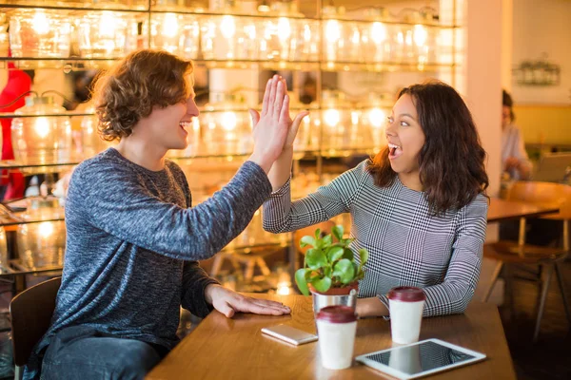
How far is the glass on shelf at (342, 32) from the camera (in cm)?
474.6
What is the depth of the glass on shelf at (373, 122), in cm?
499.2
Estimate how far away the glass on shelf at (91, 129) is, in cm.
385.9
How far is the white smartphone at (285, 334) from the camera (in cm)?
180.1
